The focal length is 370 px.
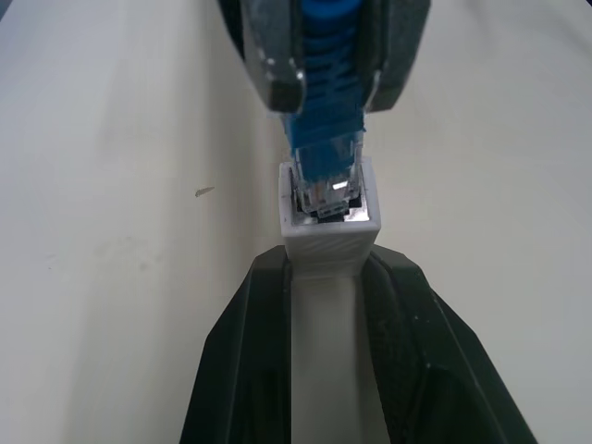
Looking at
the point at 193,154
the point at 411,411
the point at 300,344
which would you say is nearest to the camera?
the point at 411,411

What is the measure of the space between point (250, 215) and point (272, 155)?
0.083ft

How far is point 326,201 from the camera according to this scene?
7.3cm

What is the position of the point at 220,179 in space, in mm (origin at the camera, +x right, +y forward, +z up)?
(-26, 124, 15)

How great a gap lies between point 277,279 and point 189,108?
0.10 meters

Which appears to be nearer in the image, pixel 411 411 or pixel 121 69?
pixel 411 411

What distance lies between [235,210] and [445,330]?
7.5 cm

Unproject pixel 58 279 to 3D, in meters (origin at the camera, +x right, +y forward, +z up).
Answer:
(-0.072, 0.109, -0.017)

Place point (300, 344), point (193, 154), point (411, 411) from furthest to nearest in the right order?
1. point (193, 154)
2. point (300, 344)
3. point (411, 411)

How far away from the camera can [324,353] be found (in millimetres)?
92

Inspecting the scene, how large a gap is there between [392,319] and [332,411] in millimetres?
33

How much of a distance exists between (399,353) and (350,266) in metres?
0.03

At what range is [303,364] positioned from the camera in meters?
0.09

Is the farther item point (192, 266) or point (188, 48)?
point (188, 48)

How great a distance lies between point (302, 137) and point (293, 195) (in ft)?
0.06

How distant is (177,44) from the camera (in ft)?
0.54

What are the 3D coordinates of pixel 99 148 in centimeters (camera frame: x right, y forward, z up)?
(-7.4, 13.6, 2.9)

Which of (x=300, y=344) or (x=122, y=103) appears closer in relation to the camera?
(x=300, y=344)

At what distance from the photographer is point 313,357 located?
3.61 inches

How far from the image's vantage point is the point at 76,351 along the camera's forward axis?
9.9cm

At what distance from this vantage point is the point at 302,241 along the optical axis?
0.08m

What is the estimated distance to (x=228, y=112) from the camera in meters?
0.14

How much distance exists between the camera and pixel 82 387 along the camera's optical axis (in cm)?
9.4
